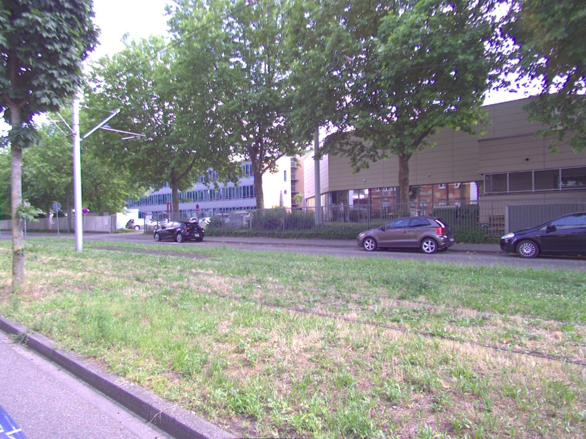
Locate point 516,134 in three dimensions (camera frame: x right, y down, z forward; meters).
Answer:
(13.58, -5.01, 23.02)

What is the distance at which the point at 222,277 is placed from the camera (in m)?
8.50

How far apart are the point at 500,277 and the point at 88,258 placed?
532 inches

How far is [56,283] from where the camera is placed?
782 cm

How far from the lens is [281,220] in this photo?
25.3 metres

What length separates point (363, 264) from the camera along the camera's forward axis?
10498mm

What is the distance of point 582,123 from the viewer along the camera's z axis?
13398 mm

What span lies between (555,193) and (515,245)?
770 cm

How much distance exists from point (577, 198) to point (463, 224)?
5115mm

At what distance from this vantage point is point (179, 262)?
11.0 metres

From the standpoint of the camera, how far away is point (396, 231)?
1517 cm

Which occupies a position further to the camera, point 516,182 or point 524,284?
point 516,182

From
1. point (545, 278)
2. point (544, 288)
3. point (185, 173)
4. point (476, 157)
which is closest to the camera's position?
point (544, 288)

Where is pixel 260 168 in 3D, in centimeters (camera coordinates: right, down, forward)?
(-245, -368, 2723)

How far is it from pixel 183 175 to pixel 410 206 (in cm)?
2239

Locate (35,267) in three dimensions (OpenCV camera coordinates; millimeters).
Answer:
(-7960, 1464, 10881)

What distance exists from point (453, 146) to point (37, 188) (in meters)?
46.1

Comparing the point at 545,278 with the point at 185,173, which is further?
the point at 185,173

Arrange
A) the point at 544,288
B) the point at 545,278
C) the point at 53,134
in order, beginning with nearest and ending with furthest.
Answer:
the point at 544,288, the point at 545,278, the point at 53,134

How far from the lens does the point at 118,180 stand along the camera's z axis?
45350mm

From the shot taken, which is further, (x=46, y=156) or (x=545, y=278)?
(x=46, y=156)

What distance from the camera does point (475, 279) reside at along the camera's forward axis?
7784 mm

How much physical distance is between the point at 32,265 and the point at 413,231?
13.7 meters
